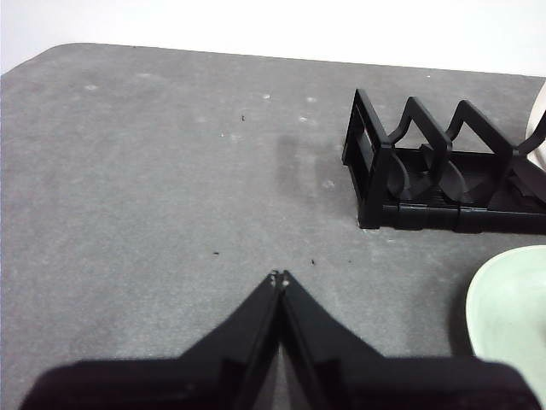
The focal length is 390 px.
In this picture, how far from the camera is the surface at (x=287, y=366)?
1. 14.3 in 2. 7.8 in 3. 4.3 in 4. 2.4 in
3

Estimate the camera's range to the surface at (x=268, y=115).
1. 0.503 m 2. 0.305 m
1

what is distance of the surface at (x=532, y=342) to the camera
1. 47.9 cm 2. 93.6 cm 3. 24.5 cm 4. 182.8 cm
3

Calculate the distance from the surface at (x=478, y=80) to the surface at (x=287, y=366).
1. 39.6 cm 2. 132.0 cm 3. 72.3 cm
3

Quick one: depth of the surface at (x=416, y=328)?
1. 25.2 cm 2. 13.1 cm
1

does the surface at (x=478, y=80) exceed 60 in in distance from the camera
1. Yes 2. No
2

